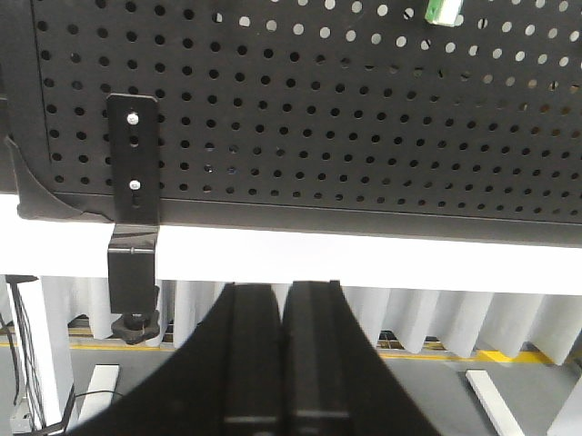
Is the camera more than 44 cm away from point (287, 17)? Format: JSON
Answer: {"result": false}
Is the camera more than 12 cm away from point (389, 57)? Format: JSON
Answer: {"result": true}
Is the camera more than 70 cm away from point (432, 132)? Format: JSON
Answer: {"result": false}
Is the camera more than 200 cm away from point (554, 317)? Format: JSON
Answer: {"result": false}
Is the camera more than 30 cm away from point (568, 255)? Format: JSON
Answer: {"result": true}
